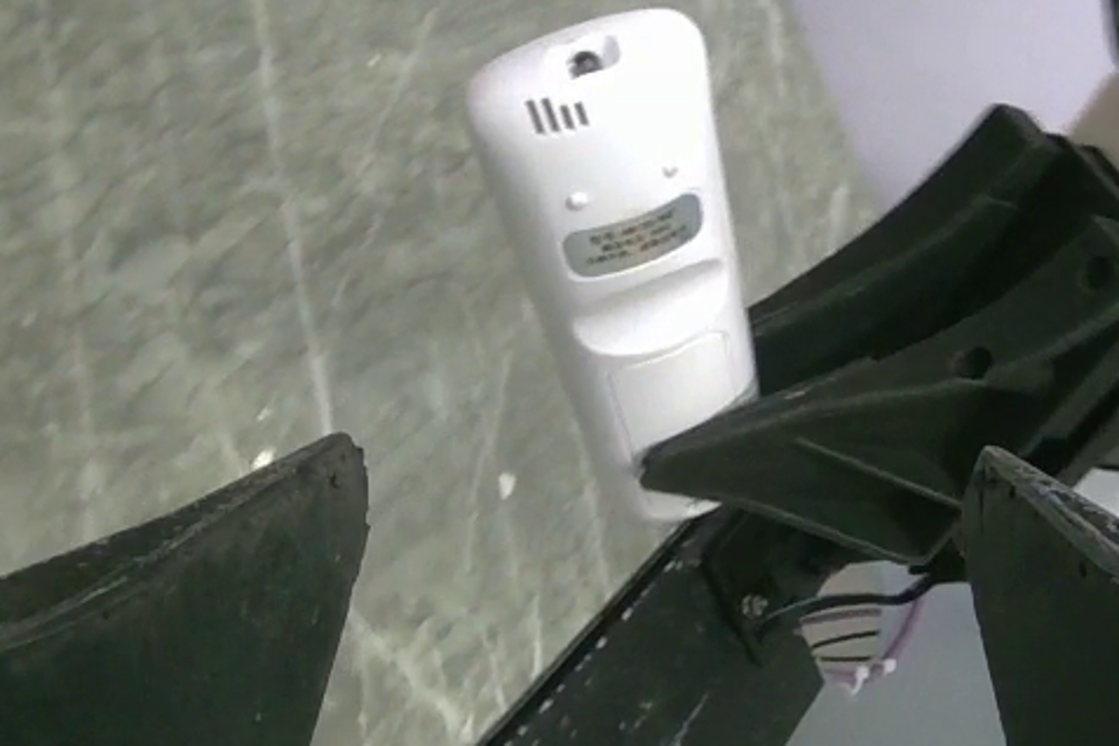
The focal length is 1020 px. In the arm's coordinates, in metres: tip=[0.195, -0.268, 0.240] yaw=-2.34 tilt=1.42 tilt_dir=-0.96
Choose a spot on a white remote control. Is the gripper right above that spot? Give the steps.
White remote control: pixel (587, 102)
Going straight down, the gripper lands at: (40, 614)
Gap right in the picture ≈ -0.012 m (measured parallel to the ground, though from here the point appears right of the landing spot)
Gap up in the picture ≈ 0.064 m
Picture right, in the arm's axes = (cos(yaw), sin(yaw)) = (cos(-2.34), sin(-2.34)) = (-0.696, -0.718)
Picture up, in the arm's axes = (-sin(yaw), cos(yaw)) = (0.718, -0.696)
Move = gap right × picture right + gap up × picture up = -0.012 × (-0.696, -0.718) + 0.064 × (0.718, -0.696) = (0.054, -0.036) m
New position = tip + move = (0.195, -0.268) + (0.054, -0.036) = (0.249, -0.304) m
Length of the move = √(0.054² + (-0.036)²) = 0.065 m
Lined up (within 0.02 m)? 0.065 ≥ 0.02, so no
